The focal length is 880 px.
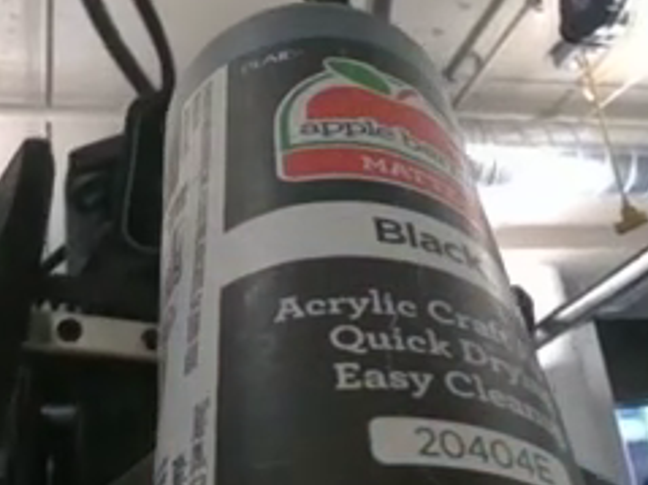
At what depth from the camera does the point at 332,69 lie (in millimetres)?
122

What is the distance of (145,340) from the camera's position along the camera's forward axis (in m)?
0.217

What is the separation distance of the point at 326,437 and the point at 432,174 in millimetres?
44

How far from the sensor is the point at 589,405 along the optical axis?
4.454 meters

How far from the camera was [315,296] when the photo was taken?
0.087 m

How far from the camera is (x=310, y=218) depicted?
0.318 feet

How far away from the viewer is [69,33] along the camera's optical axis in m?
3.020

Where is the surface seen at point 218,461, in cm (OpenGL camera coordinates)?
(-0.9, -1.9, -7.6)

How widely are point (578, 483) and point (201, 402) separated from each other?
37 mm

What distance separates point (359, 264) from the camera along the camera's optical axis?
9.1 cm

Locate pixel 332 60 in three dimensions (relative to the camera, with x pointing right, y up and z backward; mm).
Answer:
(1, 25, -123)

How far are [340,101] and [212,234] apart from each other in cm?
2.6

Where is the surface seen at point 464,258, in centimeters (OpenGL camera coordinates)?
(1.5, -0.2, -9.8)

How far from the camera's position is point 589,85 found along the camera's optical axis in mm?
3405

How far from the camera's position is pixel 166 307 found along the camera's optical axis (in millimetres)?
103
